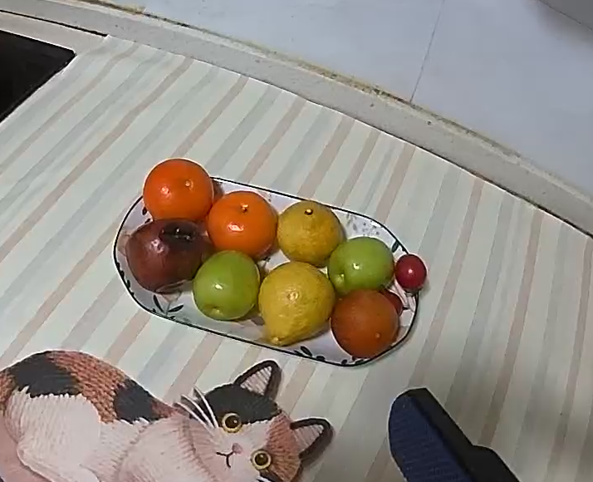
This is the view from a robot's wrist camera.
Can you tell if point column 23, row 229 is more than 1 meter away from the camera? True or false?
False

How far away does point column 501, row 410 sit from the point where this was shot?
0.433 meters

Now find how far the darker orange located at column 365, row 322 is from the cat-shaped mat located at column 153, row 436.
0.189 meters

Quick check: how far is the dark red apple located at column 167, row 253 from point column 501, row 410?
0.334 meters

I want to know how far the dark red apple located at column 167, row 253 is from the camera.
0.395 meters

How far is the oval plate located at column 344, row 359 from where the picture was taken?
0.410 meters

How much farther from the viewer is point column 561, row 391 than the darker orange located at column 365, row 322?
0.063 meters

